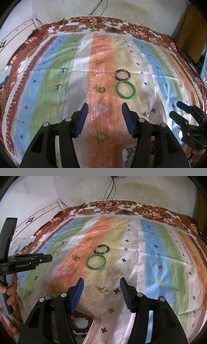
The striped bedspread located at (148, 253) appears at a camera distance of 28 centimeters.
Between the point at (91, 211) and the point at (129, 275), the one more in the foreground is the point at (129, 275).
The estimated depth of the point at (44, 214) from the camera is 72 centimeters.
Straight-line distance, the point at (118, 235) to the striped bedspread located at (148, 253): 18 centimeters.
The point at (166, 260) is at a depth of 25 centimeters.
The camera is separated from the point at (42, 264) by 31 centimeters.
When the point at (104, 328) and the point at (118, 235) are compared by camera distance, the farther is the point at (118, 235).
